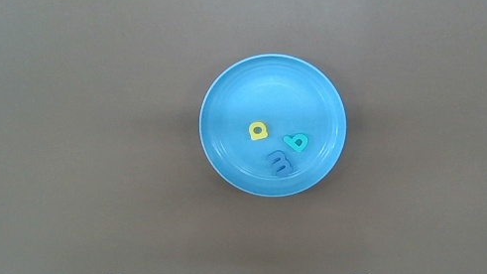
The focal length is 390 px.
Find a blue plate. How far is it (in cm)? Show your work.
Pixel: (273, 119)
Edges: (199, 125), (345, 125)
Size in pixels = 345 - 199 = 146 px
True size ~ 19.6 cm
Distance = focal length * true size / size in pixels = 390 * 19.6 / 146 = 52.4 cm
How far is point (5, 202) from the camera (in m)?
0.587
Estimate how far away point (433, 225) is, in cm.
57.0
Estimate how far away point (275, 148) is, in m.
0.544
